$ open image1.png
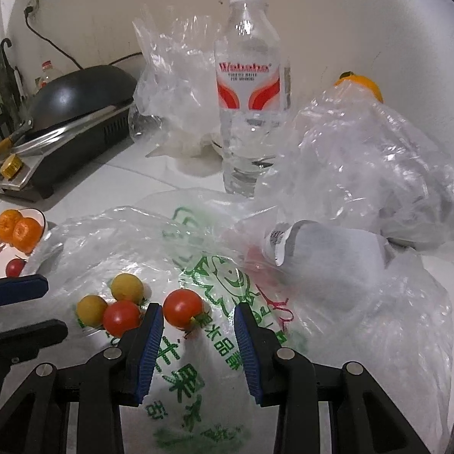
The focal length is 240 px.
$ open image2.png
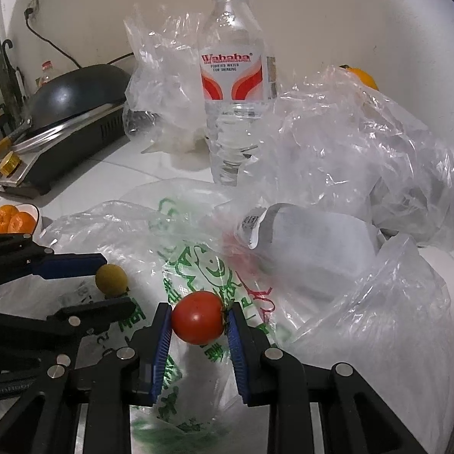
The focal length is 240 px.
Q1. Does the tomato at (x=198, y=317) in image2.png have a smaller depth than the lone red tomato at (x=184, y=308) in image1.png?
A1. yes

